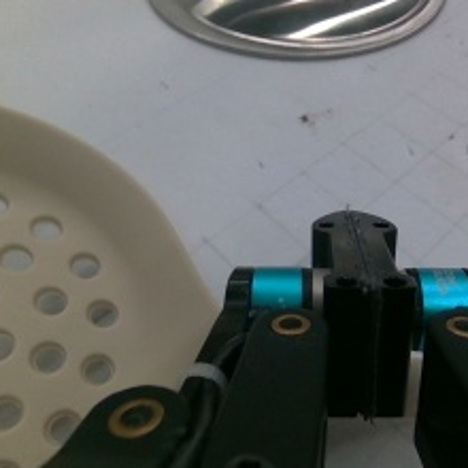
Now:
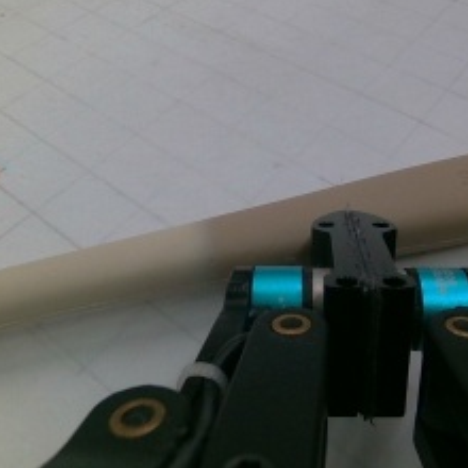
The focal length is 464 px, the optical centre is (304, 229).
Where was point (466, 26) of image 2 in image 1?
out of view
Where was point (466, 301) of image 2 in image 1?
on the gripper
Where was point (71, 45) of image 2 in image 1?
hidden
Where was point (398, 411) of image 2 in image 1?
on the gripper
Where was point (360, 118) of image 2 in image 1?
out of view
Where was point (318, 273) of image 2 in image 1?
on the gripper
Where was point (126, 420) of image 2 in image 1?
on the gripper
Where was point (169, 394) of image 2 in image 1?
on the gripper
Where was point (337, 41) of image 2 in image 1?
out of view
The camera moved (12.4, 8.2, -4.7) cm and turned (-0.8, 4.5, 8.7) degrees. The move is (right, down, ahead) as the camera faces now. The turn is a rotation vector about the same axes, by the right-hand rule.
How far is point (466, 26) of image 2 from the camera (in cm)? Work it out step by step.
Same point in image 1: out of view, so can't triangulate
Depth by eye ≈ 18.7 cm
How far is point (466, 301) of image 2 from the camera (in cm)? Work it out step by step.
Same point in image 1: it moves with the camera, so can't triangulate
Depth by eye ≈ 7.8 cm
